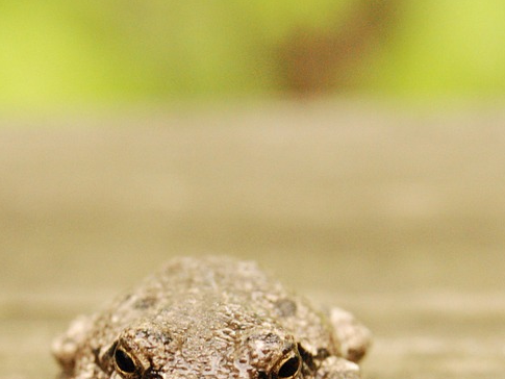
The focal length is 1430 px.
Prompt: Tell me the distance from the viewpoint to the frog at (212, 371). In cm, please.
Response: 12.4 centimetres

